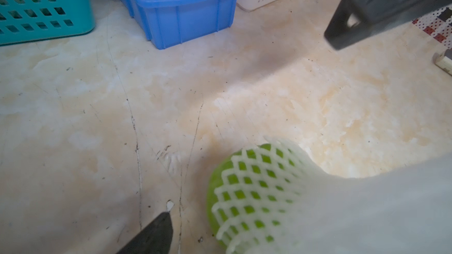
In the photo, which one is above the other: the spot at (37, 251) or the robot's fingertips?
The robot's fingertips.
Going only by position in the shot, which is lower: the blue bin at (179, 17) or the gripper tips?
The gripper tips.
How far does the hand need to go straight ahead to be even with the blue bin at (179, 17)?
16.5 cm.
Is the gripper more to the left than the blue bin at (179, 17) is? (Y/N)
N.
